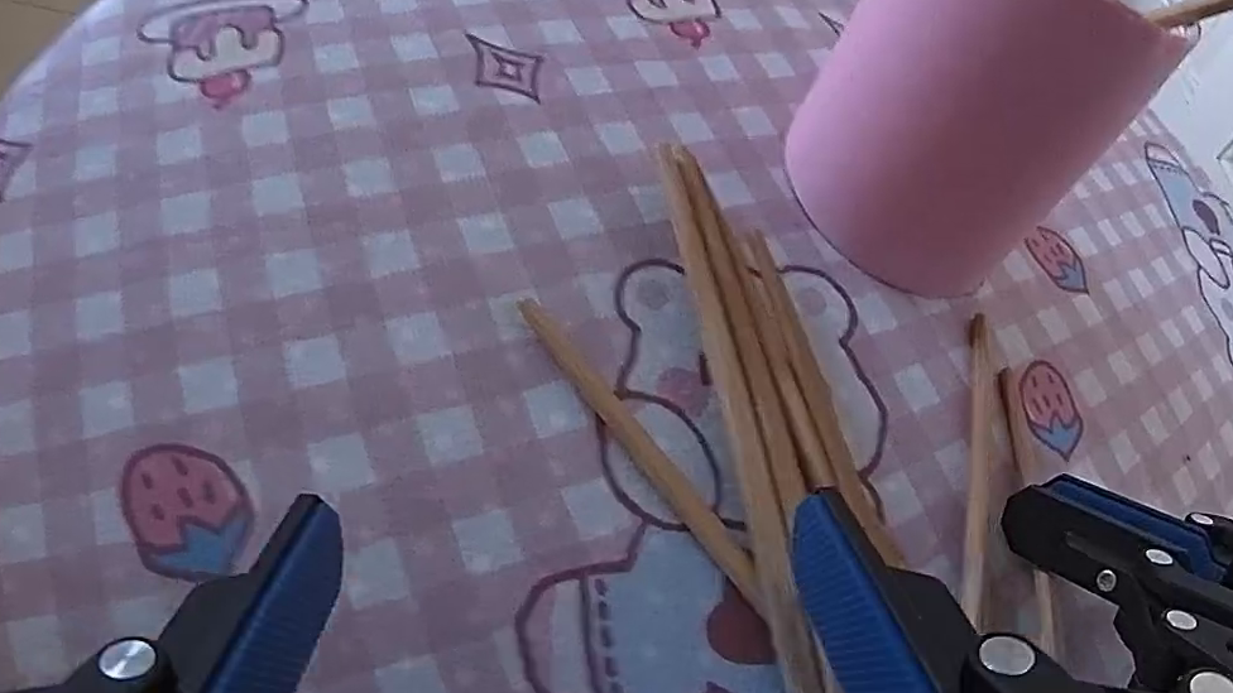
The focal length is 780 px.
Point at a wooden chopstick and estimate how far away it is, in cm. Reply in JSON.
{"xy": [614, 414], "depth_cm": 16.8}
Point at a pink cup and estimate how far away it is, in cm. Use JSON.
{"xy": [987, 72], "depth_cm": 15.3}
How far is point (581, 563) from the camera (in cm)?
15.1
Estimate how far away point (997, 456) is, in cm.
18.7
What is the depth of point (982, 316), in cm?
21.0
